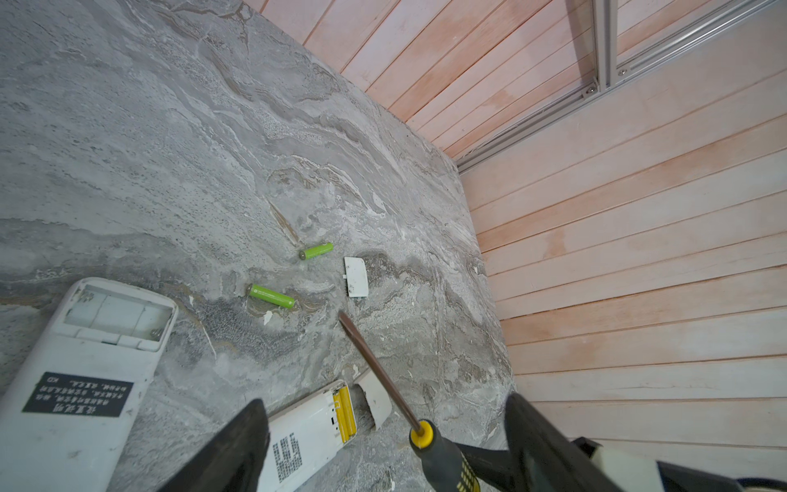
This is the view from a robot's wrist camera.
Which way to the lime green battery at (260, 292) from the tool tip, left or right? Reply in plain English. Answer: Going by the photo, left.
How far is the lime green battery at (260, 292) in front of your fingers, counting only the direction they point? Report lengths in centimeters. Reply in plain English. Answer: That'd be 15 centimetres.
